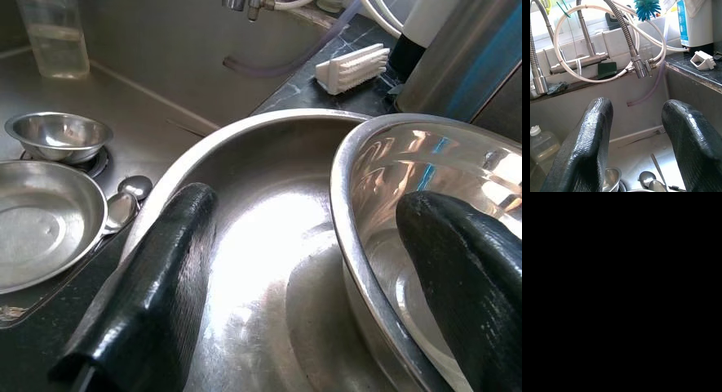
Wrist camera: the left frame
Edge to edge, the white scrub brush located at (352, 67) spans 24 mm.
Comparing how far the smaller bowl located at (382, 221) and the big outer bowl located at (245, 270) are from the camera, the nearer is the big outer bowl.
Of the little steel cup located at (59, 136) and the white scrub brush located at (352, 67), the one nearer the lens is the white scrub brush.
